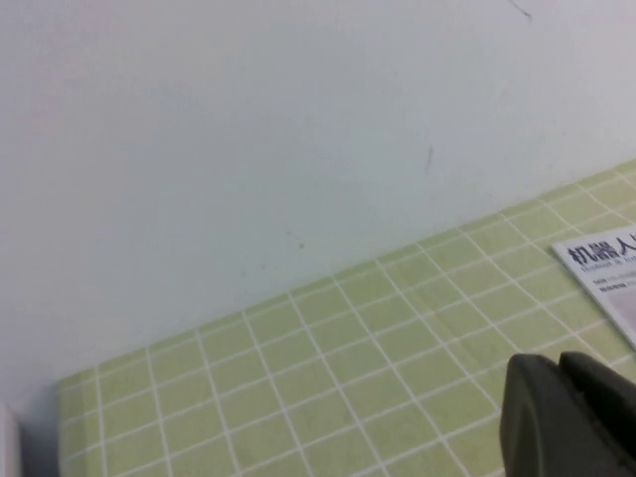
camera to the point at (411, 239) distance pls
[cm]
Somewhere near 63.1 cm.
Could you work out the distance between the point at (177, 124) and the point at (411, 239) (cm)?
My estimate is 27.7 cm.
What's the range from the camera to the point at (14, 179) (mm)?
The depth is 456 mm.
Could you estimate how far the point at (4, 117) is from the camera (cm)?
Approximately 43.0 cm.
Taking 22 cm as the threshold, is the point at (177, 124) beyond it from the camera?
Yep.
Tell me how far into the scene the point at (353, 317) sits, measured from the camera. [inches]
Somewhere near 21.9 in.
